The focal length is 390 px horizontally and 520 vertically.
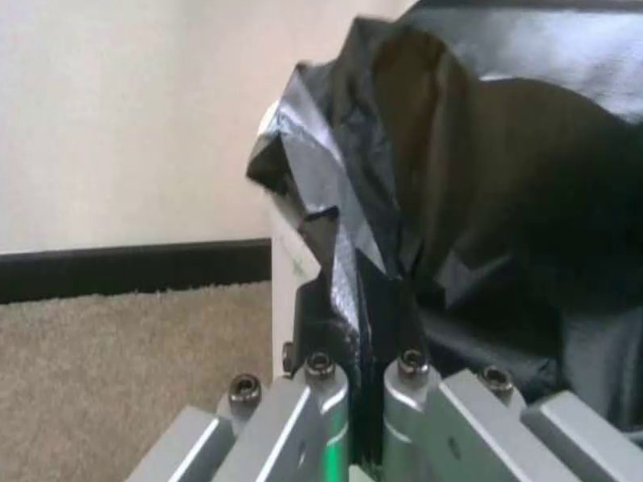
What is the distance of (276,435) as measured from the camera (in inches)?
3.16

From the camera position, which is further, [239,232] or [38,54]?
[239,232]

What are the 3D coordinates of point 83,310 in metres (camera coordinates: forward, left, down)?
(0.456, 0.282, 0.062)

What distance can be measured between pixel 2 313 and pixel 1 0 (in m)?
0.26

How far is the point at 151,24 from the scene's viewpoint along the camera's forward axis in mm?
368

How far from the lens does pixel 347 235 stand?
13.7 centimetres

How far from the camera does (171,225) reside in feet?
1.55

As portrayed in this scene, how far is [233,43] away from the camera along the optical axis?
402 mm

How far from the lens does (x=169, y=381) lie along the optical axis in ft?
1.37

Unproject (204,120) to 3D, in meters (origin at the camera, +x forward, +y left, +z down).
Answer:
(0.428, 0.129, -0.100)

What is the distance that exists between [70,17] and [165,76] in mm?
87

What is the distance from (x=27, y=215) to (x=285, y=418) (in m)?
0.46

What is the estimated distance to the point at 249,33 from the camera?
402 millimetres

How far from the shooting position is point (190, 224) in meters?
0.48

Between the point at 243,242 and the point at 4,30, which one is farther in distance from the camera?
the point at 243,242

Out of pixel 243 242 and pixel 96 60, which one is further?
pixel 243 242

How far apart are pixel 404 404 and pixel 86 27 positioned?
1.284 ft

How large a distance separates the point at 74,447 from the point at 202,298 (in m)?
0.18

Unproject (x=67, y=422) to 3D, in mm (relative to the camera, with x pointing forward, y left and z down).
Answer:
(373, 246, 133)

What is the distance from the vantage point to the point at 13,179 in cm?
39.7

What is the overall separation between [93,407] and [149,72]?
0.26m
